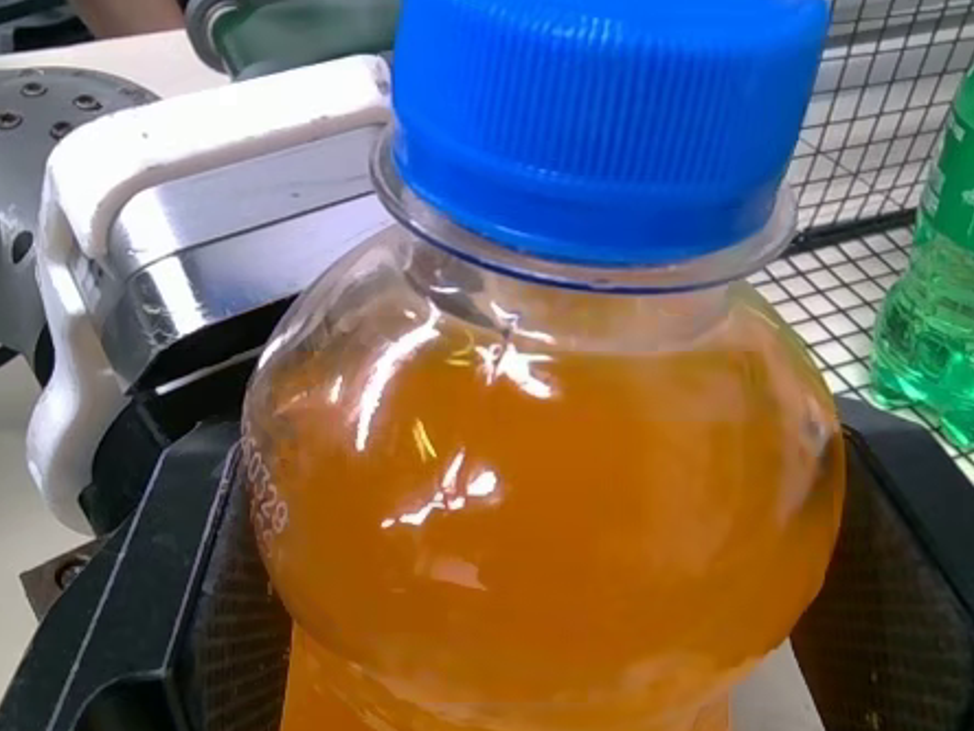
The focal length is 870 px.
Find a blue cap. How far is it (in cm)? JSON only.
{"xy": [606, 62], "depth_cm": 5.1}
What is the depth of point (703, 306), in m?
0.063
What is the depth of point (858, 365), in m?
0.299
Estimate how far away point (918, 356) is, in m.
0.261
